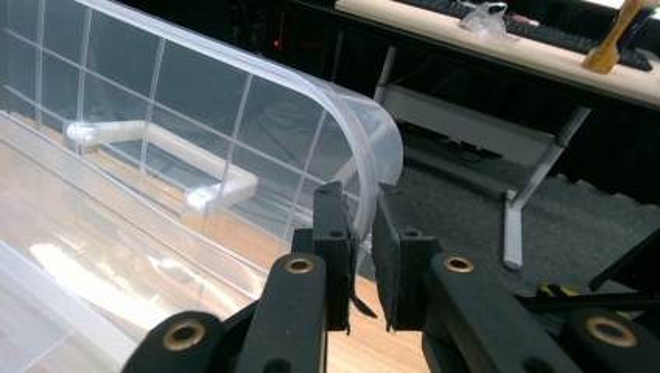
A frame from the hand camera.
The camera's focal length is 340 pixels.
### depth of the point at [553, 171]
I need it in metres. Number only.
1.84

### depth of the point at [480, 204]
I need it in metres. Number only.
1.59

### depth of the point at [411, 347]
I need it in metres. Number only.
0.33

